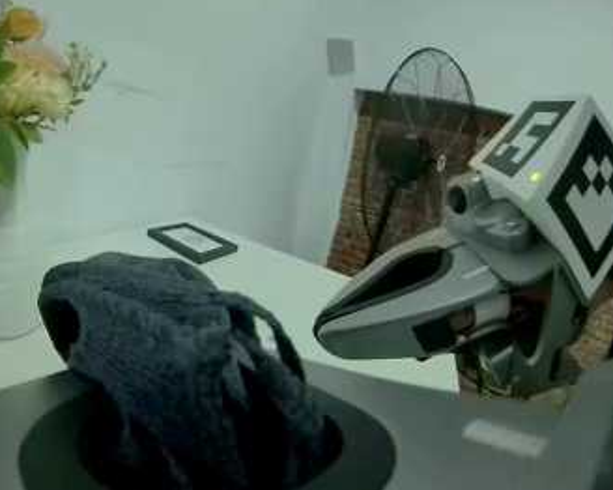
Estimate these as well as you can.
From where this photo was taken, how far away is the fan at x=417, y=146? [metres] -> Roughly 1.079 metres.
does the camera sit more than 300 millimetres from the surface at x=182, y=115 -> yes
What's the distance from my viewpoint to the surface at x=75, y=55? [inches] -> Somewhere near 5.8 inches.
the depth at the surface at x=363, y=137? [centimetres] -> 179.4 centimetres or so.
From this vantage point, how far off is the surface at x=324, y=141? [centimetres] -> It's 166.7 centimetres away.
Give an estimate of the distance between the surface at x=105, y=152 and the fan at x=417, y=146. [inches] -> That's roughly 41.6 inches.
